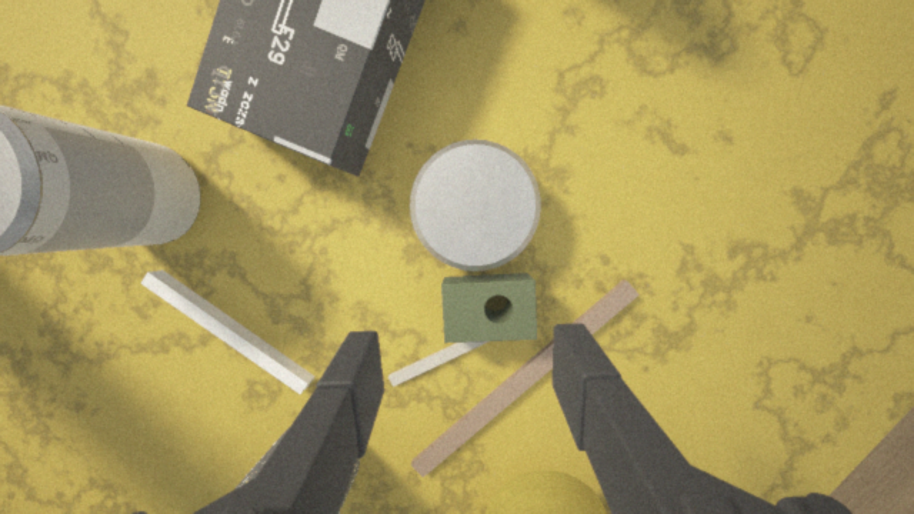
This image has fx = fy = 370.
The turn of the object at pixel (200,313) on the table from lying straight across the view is 36°.
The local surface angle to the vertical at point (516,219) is 90°.
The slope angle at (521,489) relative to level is 90°.
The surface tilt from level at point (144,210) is 90°.
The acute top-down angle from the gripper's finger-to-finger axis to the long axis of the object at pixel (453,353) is 24°.
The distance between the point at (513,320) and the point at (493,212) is 7.2 centimetres.
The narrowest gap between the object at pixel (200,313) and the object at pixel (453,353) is 5.9 centimetres.
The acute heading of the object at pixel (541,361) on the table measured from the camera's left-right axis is 43°.
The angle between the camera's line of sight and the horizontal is 84°.
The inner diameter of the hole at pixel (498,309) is 1.9 centimetres.
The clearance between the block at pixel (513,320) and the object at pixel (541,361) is 2.0 centimetres.
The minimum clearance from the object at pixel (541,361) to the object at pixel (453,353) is 3.1 centimetres.
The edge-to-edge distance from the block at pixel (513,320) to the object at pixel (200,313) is 11.1 centimetres.
